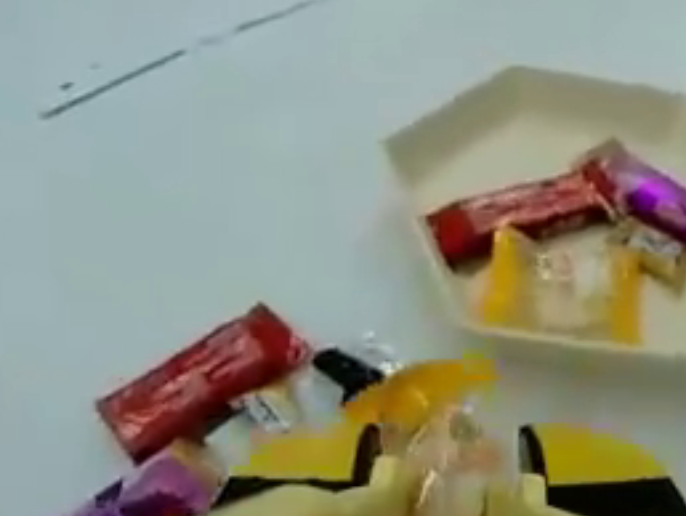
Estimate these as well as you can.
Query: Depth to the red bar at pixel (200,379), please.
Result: 20.7 centimetres, roughly.
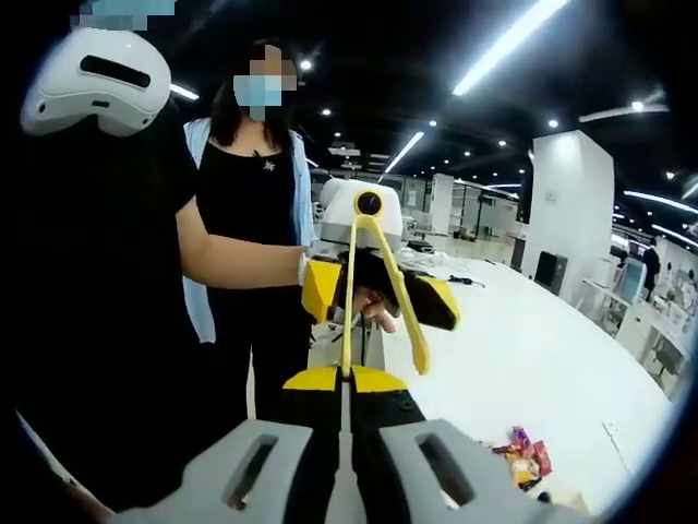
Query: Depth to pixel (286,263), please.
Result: 32.7 centimetres, roughly.
